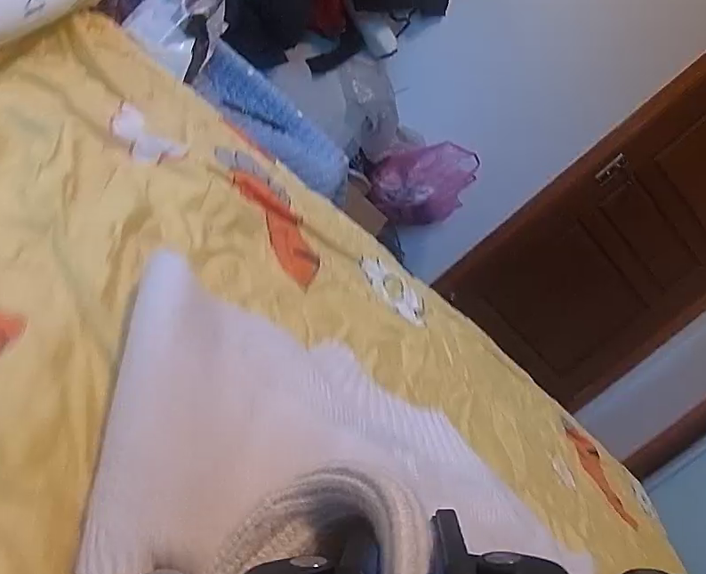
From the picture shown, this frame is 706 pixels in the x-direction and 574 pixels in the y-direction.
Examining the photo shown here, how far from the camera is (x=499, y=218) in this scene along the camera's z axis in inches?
100.63

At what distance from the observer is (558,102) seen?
235.0 centimetres

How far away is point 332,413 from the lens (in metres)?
0.43

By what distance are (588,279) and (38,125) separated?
252.4 cm

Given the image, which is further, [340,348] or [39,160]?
[340,348]

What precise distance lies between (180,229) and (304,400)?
14.9 cm

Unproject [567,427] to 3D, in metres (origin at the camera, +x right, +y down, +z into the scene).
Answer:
(0.306, 0.197, 0.902)

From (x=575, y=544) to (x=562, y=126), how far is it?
2.06 meters

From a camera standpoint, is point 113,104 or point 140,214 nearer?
point 140,214

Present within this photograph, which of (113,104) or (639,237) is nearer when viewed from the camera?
(113,104)

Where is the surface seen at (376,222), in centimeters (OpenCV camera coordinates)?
(7.4, -21.0, 214.5)

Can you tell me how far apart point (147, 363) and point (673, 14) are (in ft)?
8.17

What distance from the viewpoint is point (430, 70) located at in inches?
91.05

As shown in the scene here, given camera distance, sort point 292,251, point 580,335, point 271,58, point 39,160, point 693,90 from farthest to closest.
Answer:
1. point 580,335
2. point 693,90
3. point 271,58
4. point 292,251
5. point 39,160

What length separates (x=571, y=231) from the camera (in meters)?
2.52

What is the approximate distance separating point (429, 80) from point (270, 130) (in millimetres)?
1647

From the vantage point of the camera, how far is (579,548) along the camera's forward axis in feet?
2.02

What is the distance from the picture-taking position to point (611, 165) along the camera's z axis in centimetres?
239.9

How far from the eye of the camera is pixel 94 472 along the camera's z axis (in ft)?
0.86

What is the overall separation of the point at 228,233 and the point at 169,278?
165 millimetres

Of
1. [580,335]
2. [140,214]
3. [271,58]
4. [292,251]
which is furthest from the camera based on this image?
[580,335]

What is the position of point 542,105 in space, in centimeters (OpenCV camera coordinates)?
(69.2, -69.0, 235.5)

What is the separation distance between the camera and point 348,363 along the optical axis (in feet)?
1.67
